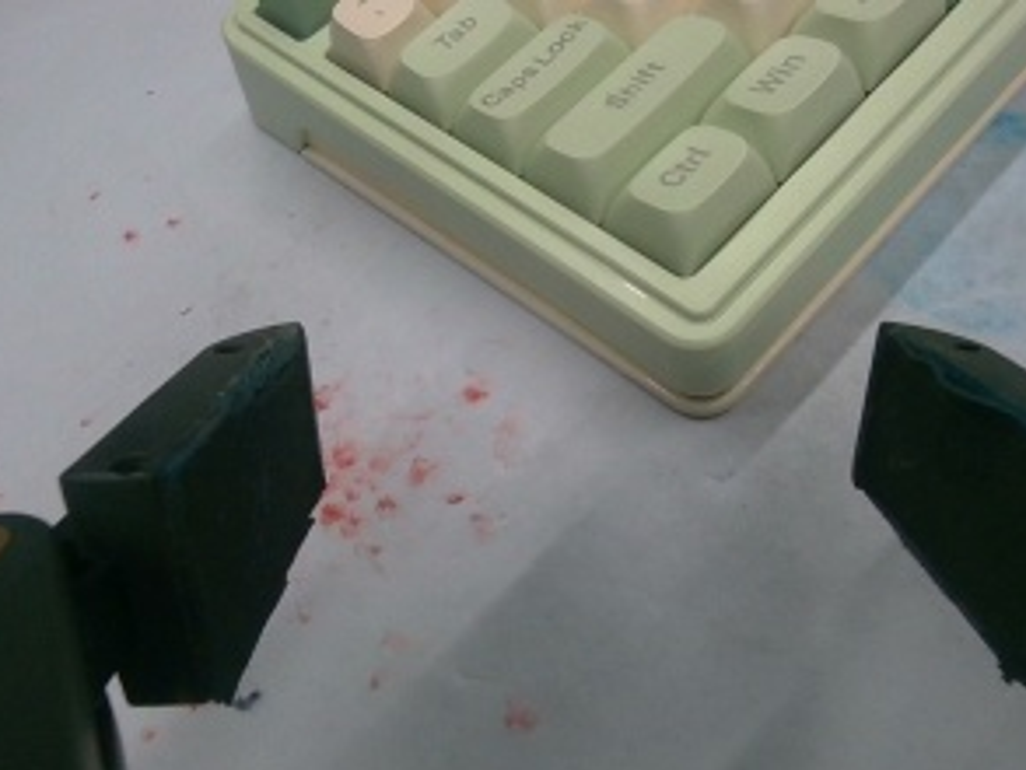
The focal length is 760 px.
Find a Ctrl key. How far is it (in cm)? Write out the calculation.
Pixel: (688, 201)
Edge pixels: (638, 251), (744, 144)
Span in the image = sqrt((744 - 638)^2 + (251 - 144)^2) = 151 px
Physical span ≈ 2.2 cm
Depth = focal length * physical span / span in the image = 760 * 2.2 / 151 = 11.1 cm
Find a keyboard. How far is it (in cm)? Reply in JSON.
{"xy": [660, 155], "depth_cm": 11.9}
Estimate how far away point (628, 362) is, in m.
0.129
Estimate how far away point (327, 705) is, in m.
0.120
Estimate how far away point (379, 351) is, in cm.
15.2
